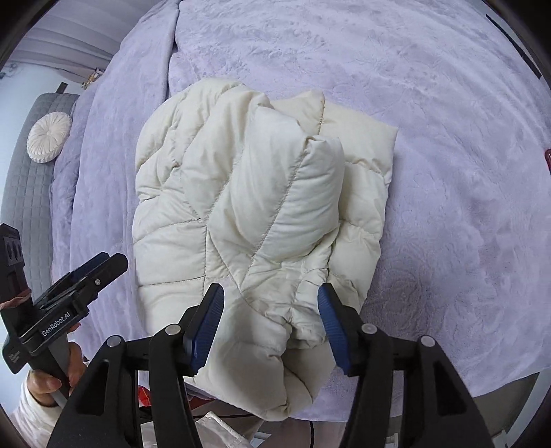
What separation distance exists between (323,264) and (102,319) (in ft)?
1.854

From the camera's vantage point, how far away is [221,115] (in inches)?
4.26

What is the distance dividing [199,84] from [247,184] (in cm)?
9.5

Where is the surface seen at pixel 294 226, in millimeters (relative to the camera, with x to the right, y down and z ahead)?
(14, -5, 120)

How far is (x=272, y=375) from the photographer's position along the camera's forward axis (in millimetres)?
96

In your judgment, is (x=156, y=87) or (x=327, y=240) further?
(x=156, y=87)

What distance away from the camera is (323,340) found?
0.118 m

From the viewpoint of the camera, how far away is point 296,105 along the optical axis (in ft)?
0.456

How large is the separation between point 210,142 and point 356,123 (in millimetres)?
105

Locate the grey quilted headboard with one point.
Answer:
(27, 206)

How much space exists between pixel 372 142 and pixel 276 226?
0.304ft

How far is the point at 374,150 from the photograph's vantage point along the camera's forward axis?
0.127 m

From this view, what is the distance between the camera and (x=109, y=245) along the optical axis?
0.357 m

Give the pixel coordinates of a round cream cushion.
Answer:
[48, 136]

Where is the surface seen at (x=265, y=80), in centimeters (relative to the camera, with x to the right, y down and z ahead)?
(-0.7, -19.5, 21.6)

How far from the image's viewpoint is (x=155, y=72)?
1.091ft

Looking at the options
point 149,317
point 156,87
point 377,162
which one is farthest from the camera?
point 156,87

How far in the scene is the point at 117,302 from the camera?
0.337 meters

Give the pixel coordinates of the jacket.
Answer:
[240,206]

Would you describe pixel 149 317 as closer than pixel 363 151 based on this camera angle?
No
